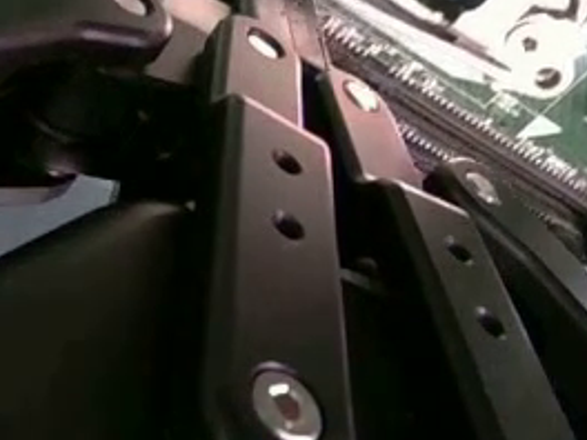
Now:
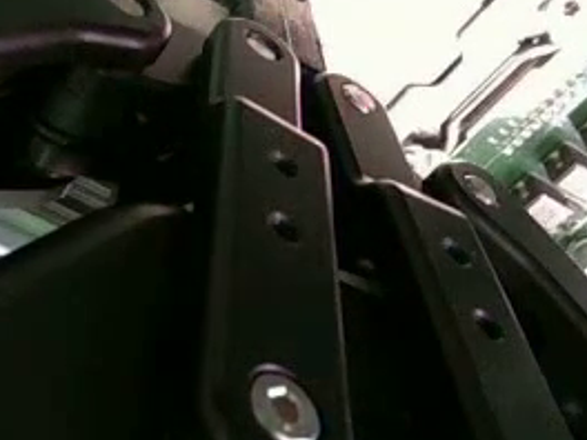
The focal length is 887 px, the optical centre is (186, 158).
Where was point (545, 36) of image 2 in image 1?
out of view
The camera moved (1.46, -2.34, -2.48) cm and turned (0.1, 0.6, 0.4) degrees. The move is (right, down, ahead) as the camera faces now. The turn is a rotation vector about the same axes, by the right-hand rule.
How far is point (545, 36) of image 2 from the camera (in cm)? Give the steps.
Same point in image 1: out of view, so can't triangulate
Depth: about 16.9 cm
